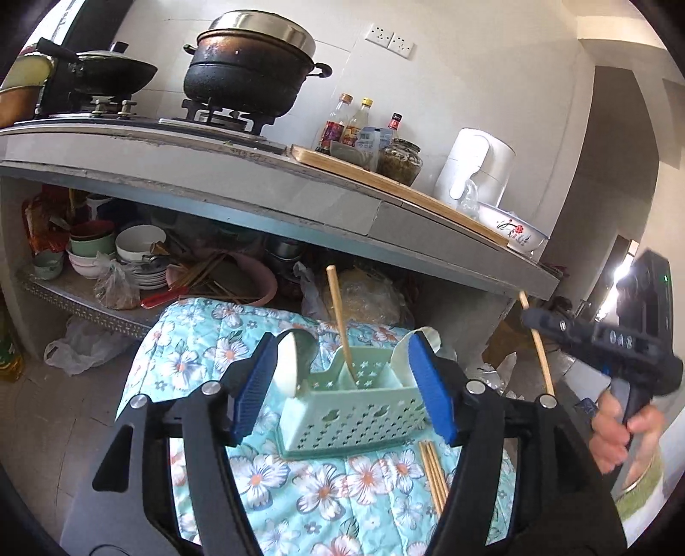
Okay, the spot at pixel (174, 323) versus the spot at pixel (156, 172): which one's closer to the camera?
The spot at pixel (156, 172)
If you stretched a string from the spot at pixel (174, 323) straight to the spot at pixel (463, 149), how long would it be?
About 87.6 cm
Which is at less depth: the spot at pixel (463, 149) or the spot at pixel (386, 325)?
The spot at pixel (386, 325)
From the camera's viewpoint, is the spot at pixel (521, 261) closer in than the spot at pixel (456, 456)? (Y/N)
N
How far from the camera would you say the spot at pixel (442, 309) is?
About 72.0 cm
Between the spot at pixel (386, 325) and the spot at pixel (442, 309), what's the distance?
About 21.8 cm
